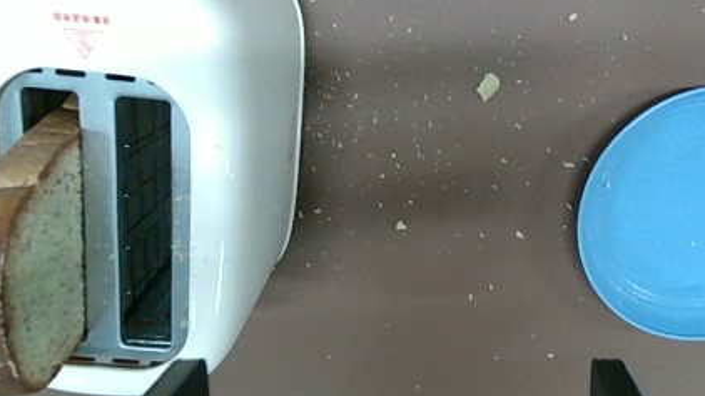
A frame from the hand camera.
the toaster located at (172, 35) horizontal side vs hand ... Left
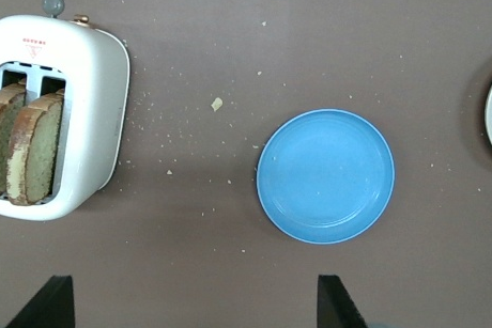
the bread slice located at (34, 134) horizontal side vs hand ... Left
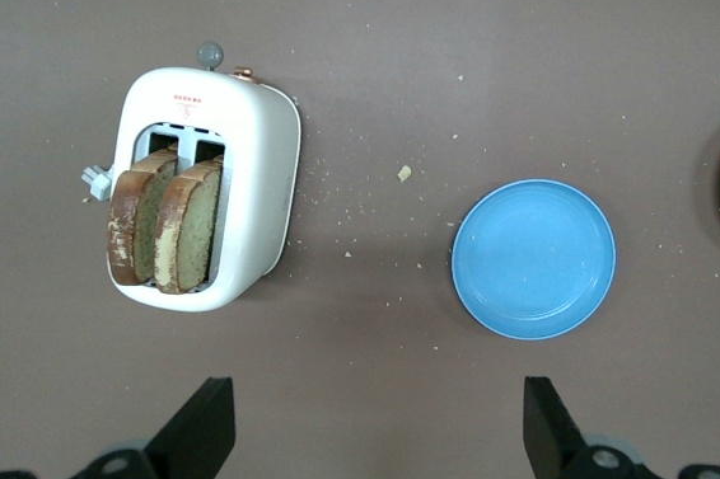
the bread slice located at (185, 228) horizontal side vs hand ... Left
